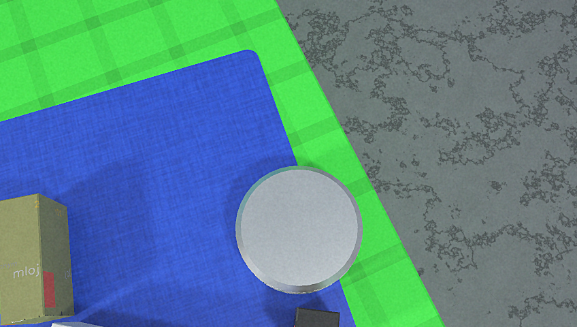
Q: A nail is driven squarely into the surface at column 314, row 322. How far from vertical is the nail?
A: Approx. 0 degrees.
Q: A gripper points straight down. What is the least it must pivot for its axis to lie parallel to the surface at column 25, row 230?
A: Approx. 90 degrees.
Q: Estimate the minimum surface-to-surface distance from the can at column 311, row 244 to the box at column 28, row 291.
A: Approx. 12.0 cm.
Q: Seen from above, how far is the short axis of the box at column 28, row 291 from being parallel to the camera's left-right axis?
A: Approx. 13 degrees.
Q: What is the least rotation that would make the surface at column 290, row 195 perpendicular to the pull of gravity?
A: Approx. 0 degrees.
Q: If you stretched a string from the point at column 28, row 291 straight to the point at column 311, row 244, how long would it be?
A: Approx. 17.7 cm.
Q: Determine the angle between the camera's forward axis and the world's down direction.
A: Approx. 18 degrees.
